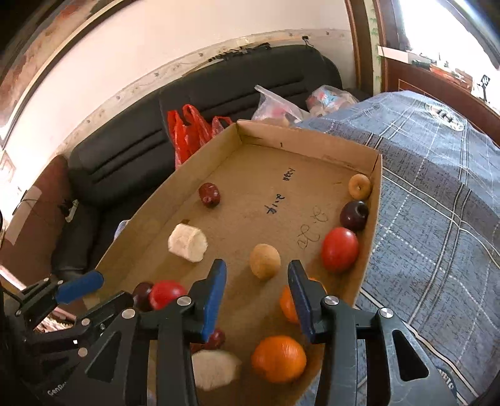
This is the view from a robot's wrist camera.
Must the red tomato at (341, 247) go left or right to be in the horizontal centre of the picture?
left
If the robot picked up the red tomato at (341, 247), would it need to carry it left or right to reach the dark fruit at (209, 193)?
left
Suppose the dark fruit at (209, 193) doesn't move. Would the red tomato at (341, 247) have to travel farther from the camera or closer to the camera to reach it?
farther
Estimate the width of the dark fruit at (209, 193): is it above 4 centimetres?
nope
